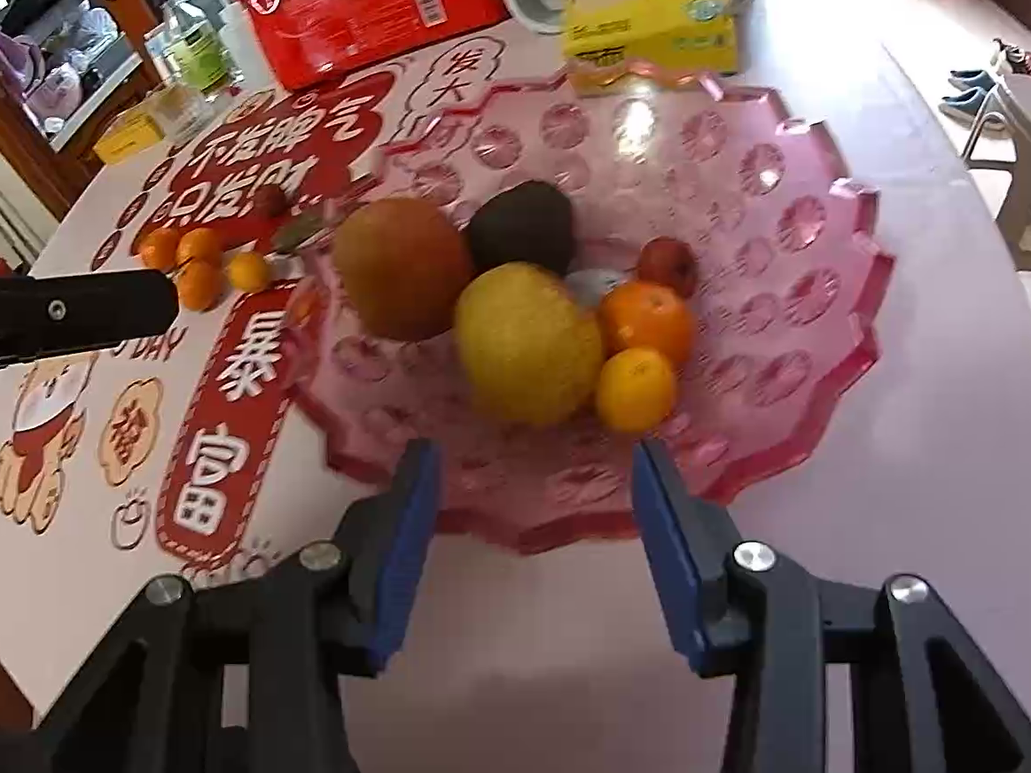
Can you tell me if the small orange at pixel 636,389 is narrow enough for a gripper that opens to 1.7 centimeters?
no
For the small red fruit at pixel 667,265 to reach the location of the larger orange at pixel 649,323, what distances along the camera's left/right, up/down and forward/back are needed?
left: 1.5 centimeters / down: 2.7 centimeters / back: 2.8 centimeters
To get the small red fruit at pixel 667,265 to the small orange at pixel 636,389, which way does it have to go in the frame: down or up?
down
